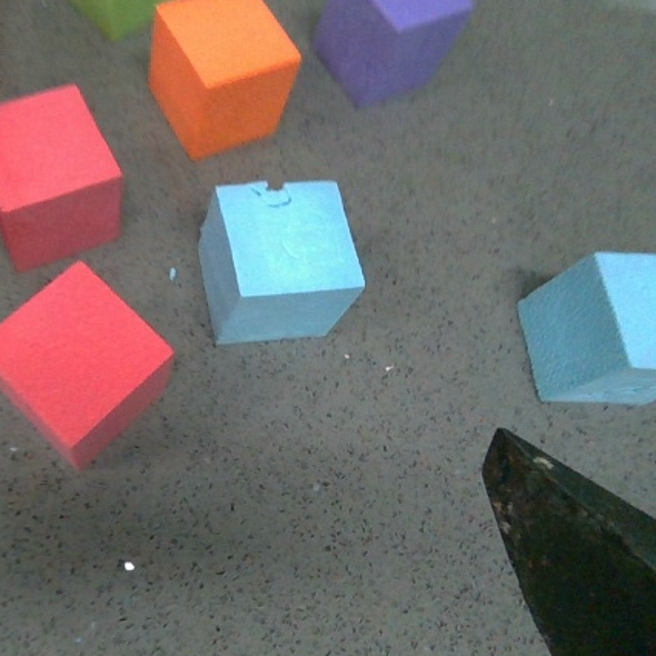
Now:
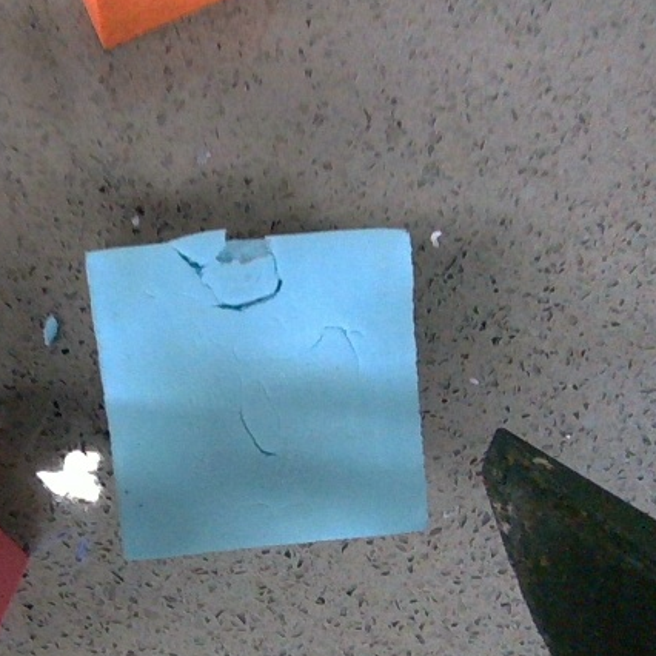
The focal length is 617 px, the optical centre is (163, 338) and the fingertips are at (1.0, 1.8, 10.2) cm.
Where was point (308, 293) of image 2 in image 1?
[302, 202]
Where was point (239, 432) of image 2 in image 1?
[281, 249]
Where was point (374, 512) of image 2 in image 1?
[340, 279]
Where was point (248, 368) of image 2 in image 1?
[282, 226]
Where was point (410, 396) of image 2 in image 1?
[347, 237]
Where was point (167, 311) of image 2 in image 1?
[248, 207]
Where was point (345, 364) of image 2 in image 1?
[320, 226]
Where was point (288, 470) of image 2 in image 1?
[302, 263]
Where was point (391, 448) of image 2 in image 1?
[343, 255]
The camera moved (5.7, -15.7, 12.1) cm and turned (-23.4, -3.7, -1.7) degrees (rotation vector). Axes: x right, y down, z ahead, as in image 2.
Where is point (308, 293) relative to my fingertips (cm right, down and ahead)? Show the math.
In image 1: (302, 202)
Lens distortion: small
Corrected for the turn = (302, 202) rotated by (23.4, 3.7, 1.7) degrees = (388, -107)
Shift in y = -107 − 293 = -400 px
Pixels from centre = -107 − 338 = -445 px
Depth = (focal length × move down − pixels from centre × move ahead) ÷ shift = (617 × (-15.7) − (-445) × 12.1) ÷ (-400) = (-9686.9 − (-5384.5)) ÷ (-400) = -4302.4 ÷ (-400) = 10.8 cm
Right of the camera = (x − centre x) × depth ÷ focal length = (308 − 163) × 10.8 ÷ 617 = 2.5 cm
Down from the camera = (y − centre y) × depth ÷ focal length = (293 − 338) × 10.8 ÷ 617 = -0.8 cm
Offset = (right, down, depth) − fingertips = (2.5, -0.8, 10.8) − (1.0, 1.8, 10.2) = (1.5, -2.6, 0.6) cm
Between the fingers? no
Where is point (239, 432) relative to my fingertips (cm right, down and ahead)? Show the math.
In image 1: (281, 249)
Lens distortion: small
Corrected for the turn = (281, 249) rotated by (23.4, 3.7, 1.7) degrees = (354, -41)
Shift in y = -41 − 432 = -473 px
Pixels from centre = -41 − 338 = -379 px
Depth = (focal length × move down − pixels from centre × move ahead) ÷ shift = (617 × (-15.7) − (-379) × 12.1) ÷ (-473) = (-9686.9 − (-4585.9)) ÷ (-473) = -5101 ÷ (-473) = 10.8 cm
Right of the camera = (x − centre x) × depth ÷ focal length = (239 − 163) × 10.8 ÷ 617 = 1.3 cm
Down from the camera = (y − centre y) × depth ÷ focal length = (432 − 338) × 10.8 ÷ 617 = 1.6 cm
Offset = (right, down, depth) − fingertips = (1.3, 1.6, 10.8) − (1.0, 1.8, 10.2) = (0.3, -0.2, 0.6) cm
Between the fingers? maybe
